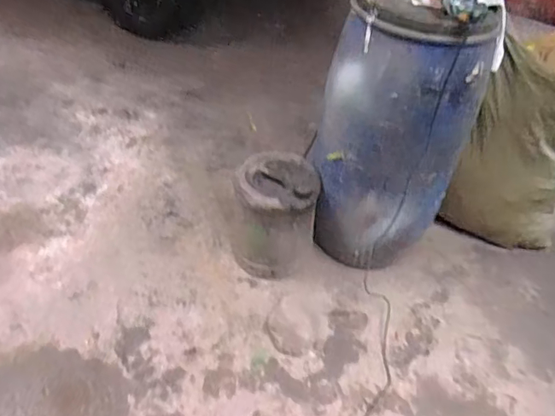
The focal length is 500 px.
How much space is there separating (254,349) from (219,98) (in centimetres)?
153.8

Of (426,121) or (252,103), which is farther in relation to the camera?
(252,103)

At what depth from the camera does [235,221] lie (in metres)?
1.862

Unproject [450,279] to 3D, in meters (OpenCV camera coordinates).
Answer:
(0.659, 0.272, 1.891)

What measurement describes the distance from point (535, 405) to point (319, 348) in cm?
69.0

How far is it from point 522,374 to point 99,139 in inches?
81.33

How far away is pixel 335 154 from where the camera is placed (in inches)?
63.15

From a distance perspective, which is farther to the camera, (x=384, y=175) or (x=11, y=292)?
(x=11, y=292)

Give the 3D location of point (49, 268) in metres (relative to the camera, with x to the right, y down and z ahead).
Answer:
(-0.830, 0.220, 1.809)

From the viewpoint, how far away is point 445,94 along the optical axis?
4.303 feet

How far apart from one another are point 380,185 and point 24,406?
48.24 inches

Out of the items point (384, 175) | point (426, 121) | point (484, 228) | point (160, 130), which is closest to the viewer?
point (426, 121)

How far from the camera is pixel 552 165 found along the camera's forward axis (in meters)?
1.824

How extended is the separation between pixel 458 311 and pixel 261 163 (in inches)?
35.01

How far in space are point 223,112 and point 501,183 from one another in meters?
1.405

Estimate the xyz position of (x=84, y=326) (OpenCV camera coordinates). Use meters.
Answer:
(-0.631, 0.387, 1.624)

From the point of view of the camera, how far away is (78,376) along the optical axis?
1484mm

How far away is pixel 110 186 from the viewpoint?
7.062 ft

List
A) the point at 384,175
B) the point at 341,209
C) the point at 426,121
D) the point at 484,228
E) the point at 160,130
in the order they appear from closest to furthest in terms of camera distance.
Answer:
the point at 426,121, the point at 384,175, the point at 341,209, the point at 484,228, the point at 160,130

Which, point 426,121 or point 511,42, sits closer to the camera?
point 426,121

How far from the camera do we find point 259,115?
2537 mm

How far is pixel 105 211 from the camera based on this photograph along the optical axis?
2.037m

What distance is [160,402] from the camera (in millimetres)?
1457
